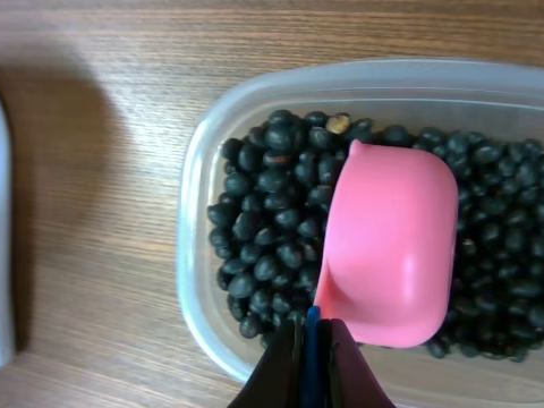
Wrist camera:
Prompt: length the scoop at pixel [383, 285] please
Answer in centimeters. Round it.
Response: 7 centimeters

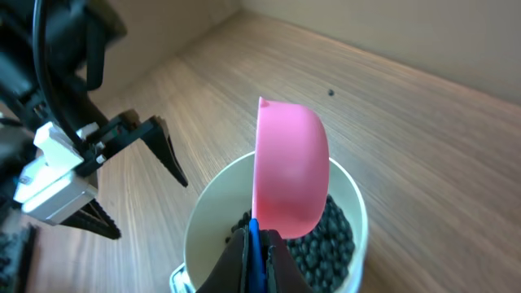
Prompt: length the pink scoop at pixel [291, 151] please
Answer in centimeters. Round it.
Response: 7 centimeters

